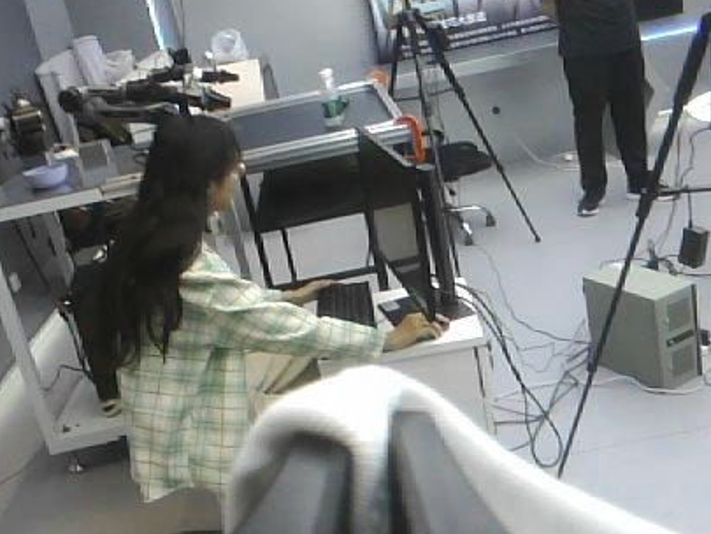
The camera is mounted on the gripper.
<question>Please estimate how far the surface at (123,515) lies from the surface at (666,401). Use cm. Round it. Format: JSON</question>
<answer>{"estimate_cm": 156}</answer>
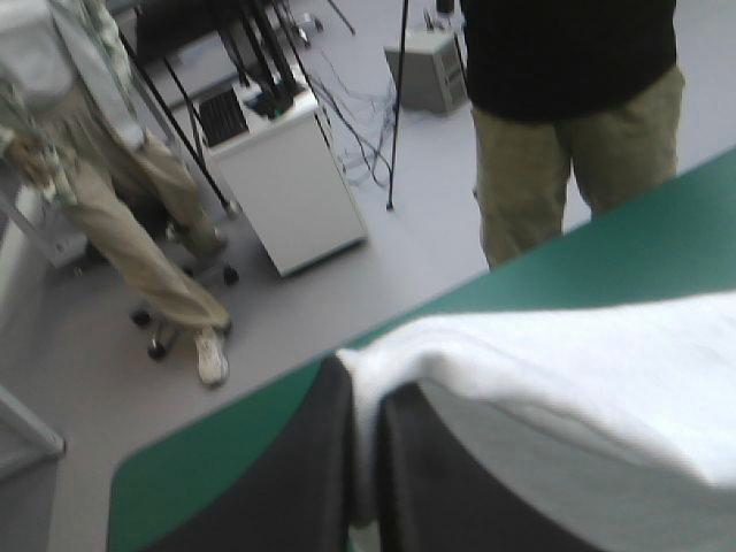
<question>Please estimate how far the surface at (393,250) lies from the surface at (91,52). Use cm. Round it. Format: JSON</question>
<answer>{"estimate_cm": 107}</answer>
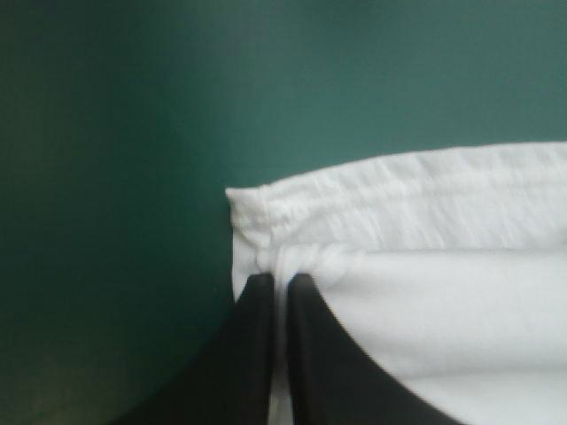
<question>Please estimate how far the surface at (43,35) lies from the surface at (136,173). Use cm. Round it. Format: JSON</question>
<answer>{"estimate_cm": 8}</answer>
